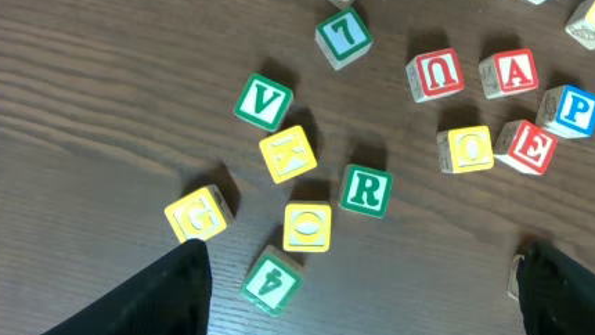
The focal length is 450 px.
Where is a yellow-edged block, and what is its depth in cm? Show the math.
Pixel: (199, 216)
Edge pixels: (189, 195), (210, 237)
Span in the image = √((210 - 189)² + (237 - 195)²) = 47 px
Physical span ≈ 3.0 cm
Depth = focal length × physical span / span in the image = 450 × 3.0 / 47 = 28.7 cm
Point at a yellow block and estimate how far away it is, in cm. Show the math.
Pixel: (285, 148)
Edge pixels: (266, 163), (309, 145)
Span in the image = √((309 - 266)² + (163 - 145)²) = 47 px
Physical span ≈ 3.1 cm
Depth = focal length × physical span / span in the image = 450 × 3.1 / 47 = 29.7 cm
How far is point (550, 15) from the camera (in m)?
0.364
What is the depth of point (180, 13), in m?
0.329
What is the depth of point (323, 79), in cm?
33.5
